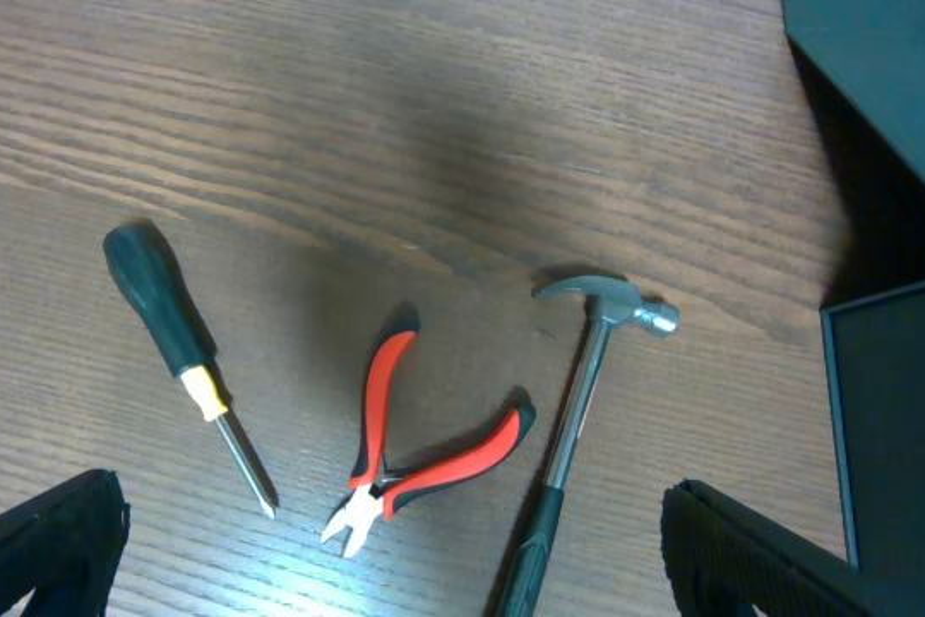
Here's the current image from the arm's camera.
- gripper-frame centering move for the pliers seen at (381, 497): 0.6 cm left, 10.9 cm down
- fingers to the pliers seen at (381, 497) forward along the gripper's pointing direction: 11.2 cm
